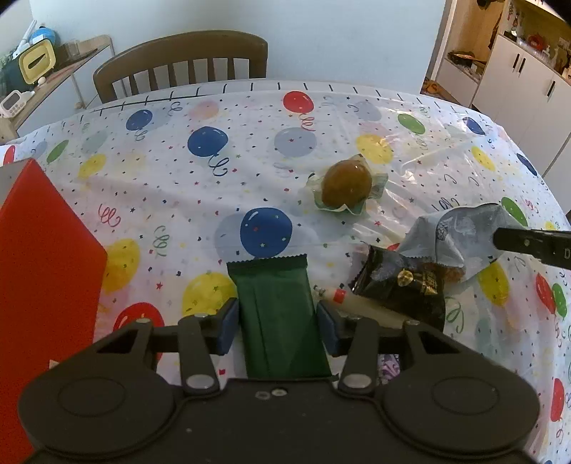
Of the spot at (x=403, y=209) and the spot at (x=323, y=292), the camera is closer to the spot at (x=323, y=292).
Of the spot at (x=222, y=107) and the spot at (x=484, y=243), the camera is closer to the spot at (x=484, y=243).
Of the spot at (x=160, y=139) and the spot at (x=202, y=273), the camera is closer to the spot at (x=202, y=273).
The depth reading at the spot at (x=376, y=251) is 7 inches.
